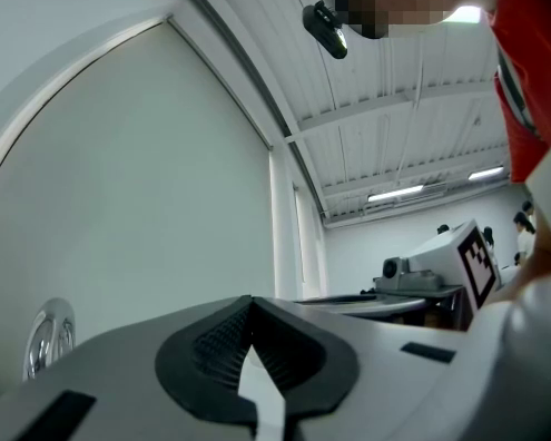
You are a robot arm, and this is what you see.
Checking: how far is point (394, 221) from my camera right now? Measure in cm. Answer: The depth of point (394, 221) is 400.8 cm.
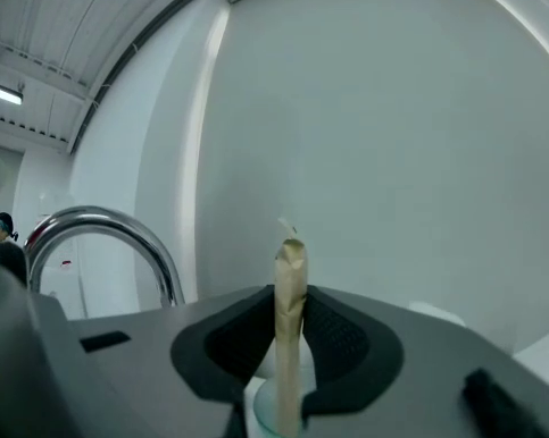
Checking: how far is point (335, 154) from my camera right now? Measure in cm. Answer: The depth of point (335, 154) is 32.7 cm.
